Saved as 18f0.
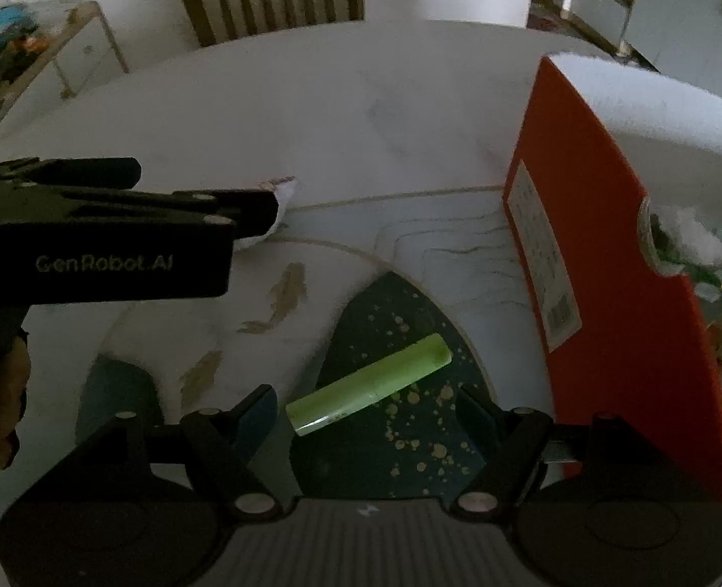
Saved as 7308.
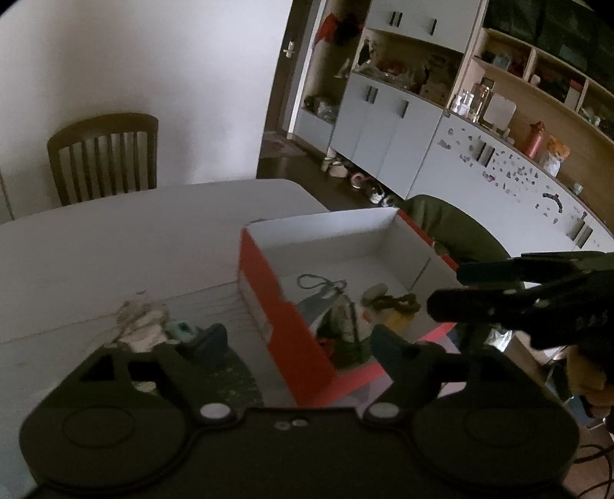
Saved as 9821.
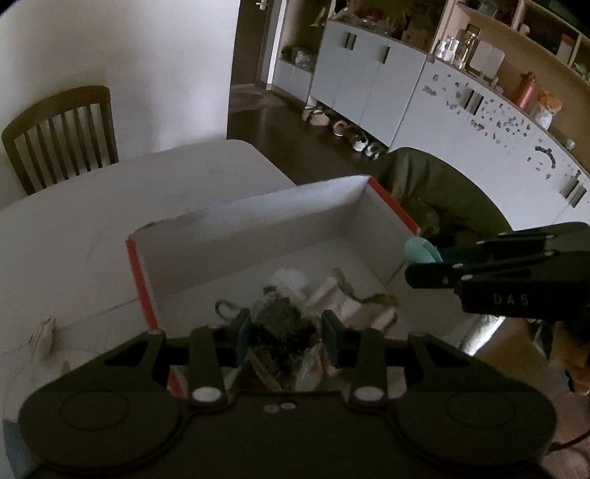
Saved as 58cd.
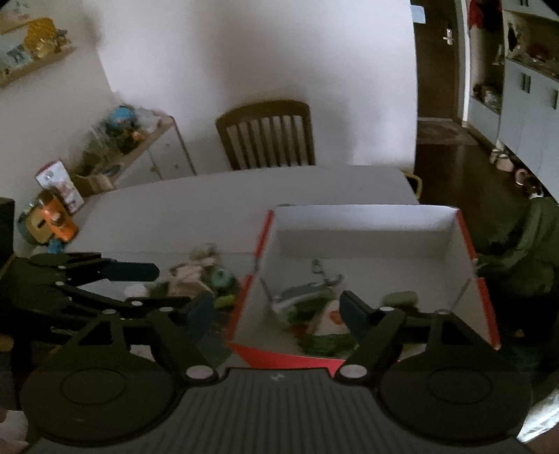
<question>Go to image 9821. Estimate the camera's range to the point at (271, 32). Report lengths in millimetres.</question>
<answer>The depth is 2058 millimeters.</answer>
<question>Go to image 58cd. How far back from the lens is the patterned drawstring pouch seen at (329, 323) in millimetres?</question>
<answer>It's 282 millimeters away.</answer>
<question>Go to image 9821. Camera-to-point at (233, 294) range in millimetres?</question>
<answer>I'd say 291 millimeters.</answer>
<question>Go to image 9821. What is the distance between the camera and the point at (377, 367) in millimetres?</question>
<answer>About 71 millimeters.</answer>
